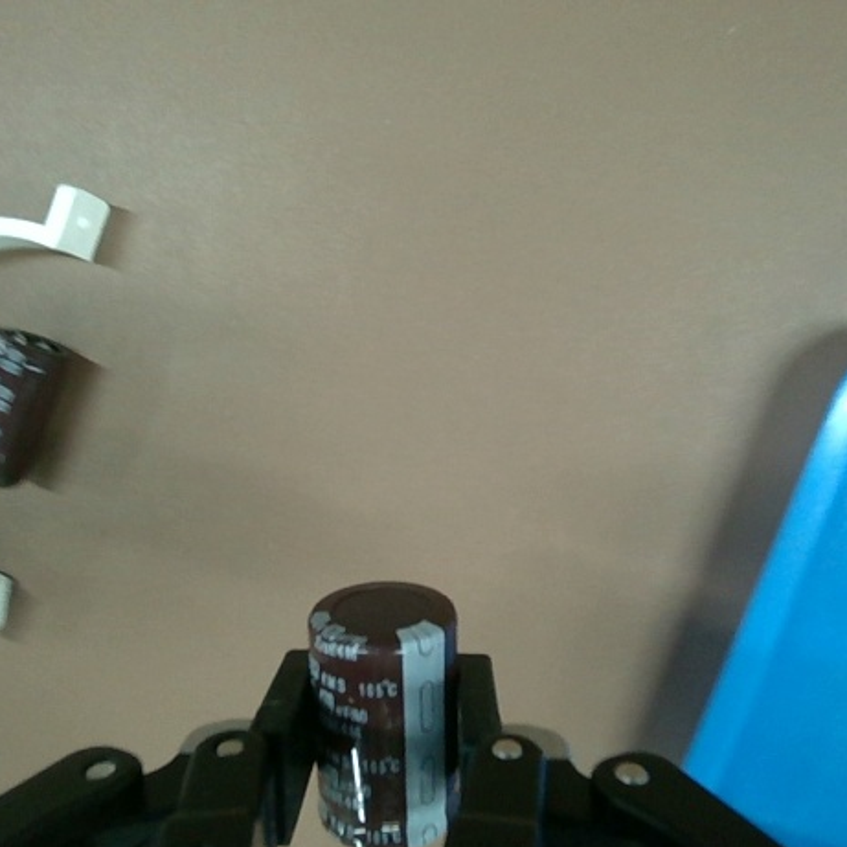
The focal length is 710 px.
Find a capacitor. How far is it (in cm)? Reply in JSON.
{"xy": [379, 715], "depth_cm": 13.0}
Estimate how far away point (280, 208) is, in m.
0.289
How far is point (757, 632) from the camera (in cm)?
26.6
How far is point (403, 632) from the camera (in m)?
0.131
